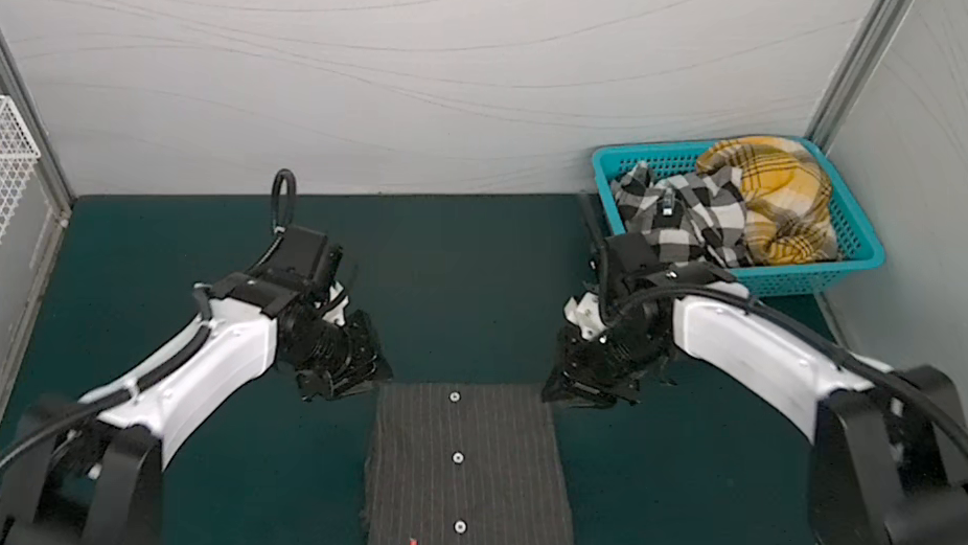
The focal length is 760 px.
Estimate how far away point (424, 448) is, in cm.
92.5
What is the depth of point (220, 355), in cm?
59.0
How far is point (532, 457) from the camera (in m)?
0.93
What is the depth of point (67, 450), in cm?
50.7
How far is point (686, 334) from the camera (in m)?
0.67
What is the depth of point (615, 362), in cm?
79.7
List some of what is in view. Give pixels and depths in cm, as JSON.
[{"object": "yellow plaid shirt", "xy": [786, 189], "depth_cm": 108.4}]
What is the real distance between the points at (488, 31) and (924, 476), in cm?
74.1
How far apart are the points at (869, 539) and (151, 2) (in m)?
0.98
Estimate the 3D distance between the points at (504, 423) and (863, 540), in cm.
49.3
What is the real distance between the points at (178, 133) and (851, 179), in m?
1.01
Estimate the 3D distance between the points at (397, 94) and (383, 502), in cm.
58.5
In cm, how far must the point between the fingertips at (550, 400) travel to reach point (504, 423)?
7.3
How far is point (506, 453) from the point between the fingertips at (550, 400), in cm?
8.4
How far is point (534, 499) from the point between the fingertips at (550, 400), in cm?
11.7
